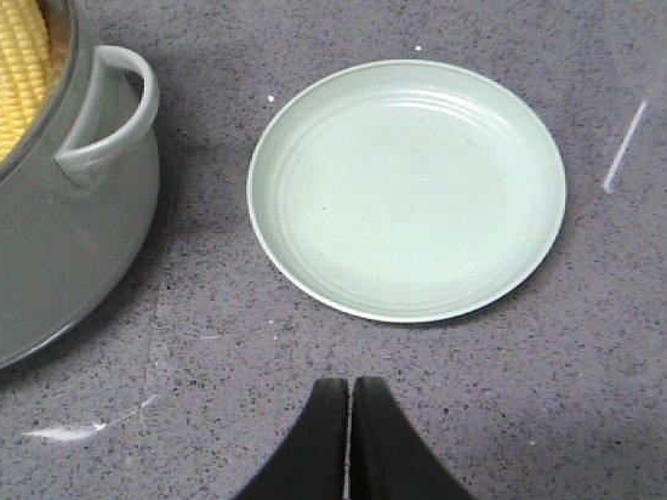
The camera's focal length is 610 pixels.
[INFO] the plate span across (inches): 7.6
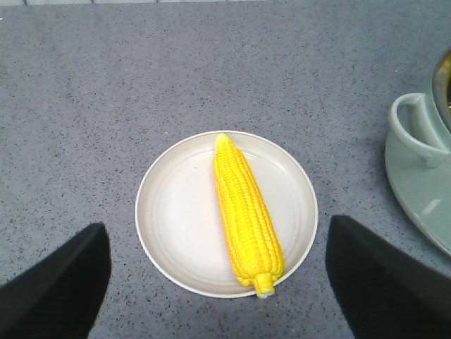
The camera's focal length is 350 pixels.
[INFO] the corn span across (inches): 1.8
